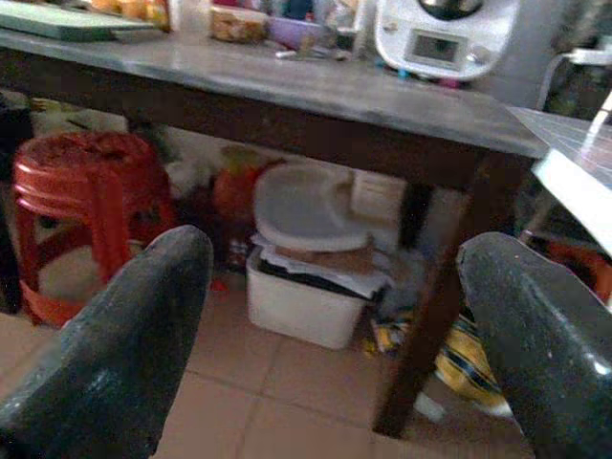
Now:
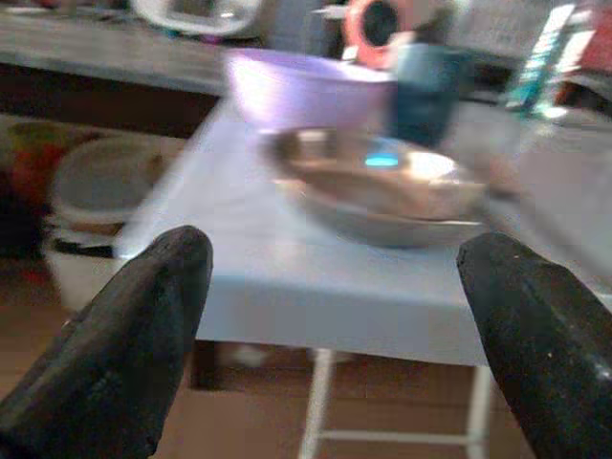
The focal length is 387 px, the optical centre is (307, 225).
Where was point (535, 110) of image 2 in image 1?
out of view
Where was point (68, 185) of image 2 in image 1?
[268, 207]
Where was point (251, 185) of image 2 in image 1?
out of view
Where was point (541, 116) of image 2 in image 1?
out of view
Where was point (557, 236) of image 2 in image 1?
out of view
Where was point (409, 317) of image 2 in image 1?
out of view
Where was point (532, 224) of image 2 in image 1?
out of view
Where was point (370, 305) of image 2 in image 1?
out of view
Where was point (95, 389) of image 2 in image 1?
on the gripper
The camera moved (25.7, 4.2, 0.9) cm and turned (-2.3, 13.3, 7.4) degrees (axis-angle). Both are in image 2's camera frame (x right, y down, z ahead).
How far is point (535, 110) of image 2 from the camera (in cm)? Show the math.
Same point in image 1: out of view, so can't triangulate
Estimated depth ≈ 68.9 cm
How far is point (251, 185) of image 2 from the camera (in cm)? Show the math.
Same point in image 1: out of view, so can't triangulate
Estimated depth ≈ 24.6 cm
